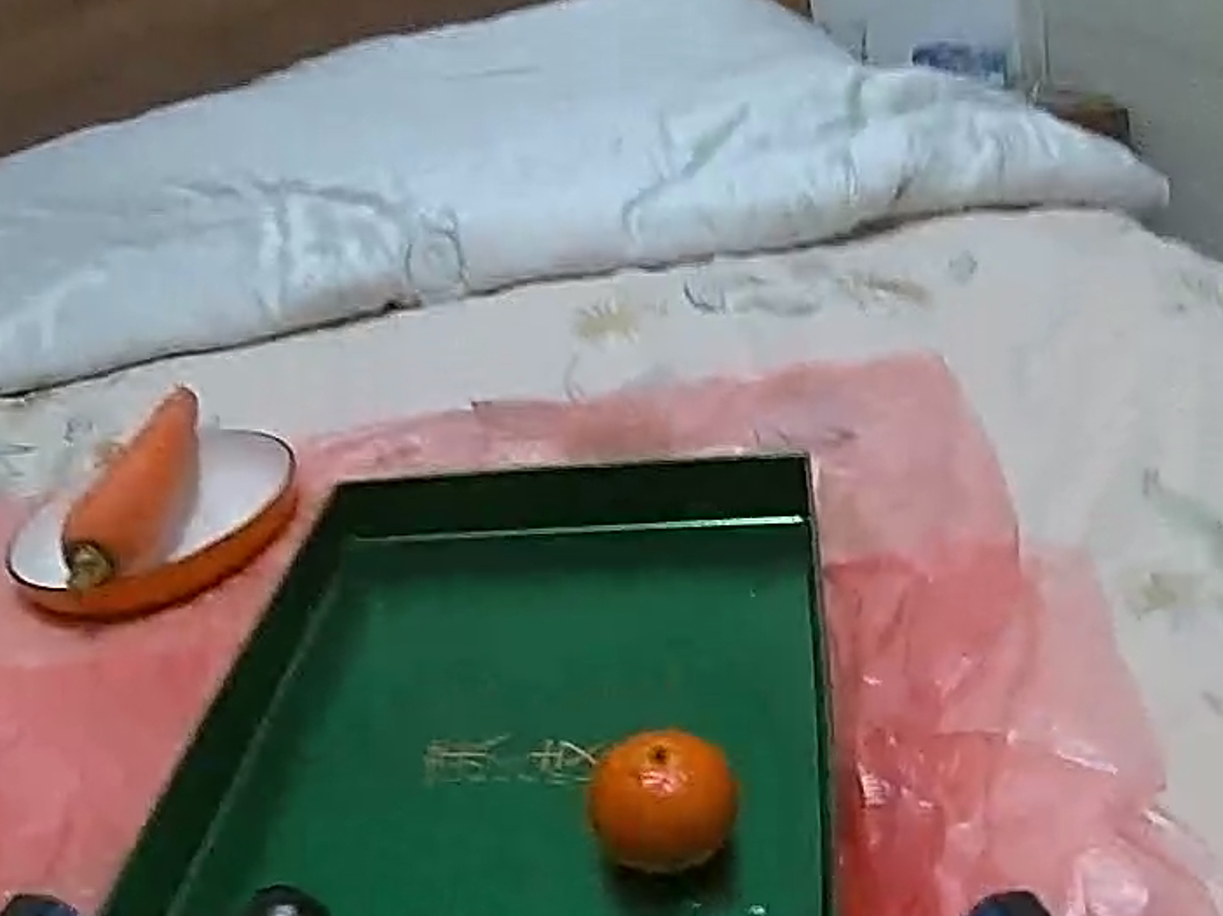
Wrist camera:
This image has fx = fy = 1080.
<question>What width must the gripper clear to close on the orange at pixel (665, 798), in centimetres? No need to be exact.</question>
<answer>Best guess: 4 cm.</answer>
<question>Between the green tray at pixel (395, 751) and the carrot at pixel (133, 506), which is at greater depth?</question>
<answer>The carrot, I'd say.</answer>
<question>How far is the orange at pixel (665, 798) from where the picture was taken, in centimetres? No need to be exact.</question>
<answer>It's 30 cm away.</answer>
